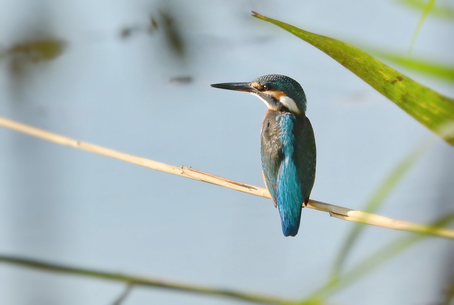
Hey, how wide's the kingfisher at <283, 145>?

The kingfisher at <283, 145> has a width of 41 mm.

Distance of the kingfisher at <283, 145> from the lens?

The picture puts the kingfisher at <283, 145> at a depth of 458 mm.

